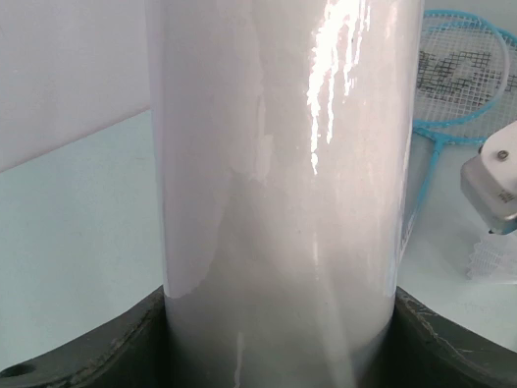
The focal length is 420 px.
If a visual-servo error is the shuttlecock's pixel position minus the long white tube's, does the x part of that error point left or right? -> right
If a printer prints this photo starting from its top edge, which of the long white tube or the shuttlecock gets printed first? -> the long white tube
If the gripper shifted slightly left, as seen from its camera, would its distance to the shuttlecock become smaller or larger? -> larger
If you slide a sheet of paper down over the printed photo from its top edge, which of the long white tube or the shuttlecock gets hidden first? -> the long white tube
